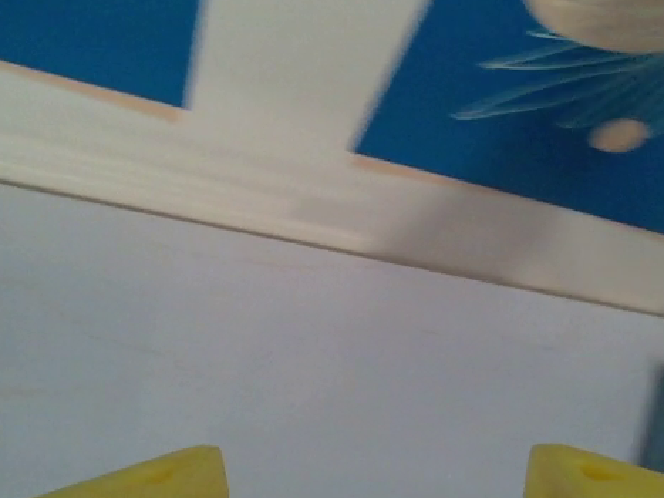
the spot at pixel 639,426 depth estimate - 21in.
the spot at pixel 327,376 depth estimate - 18in.
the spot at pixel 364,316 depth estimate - 20in.
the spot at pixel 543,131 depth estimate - 16in.
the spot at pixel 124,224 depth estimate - 19in.
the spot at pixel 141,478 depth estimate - 3in.
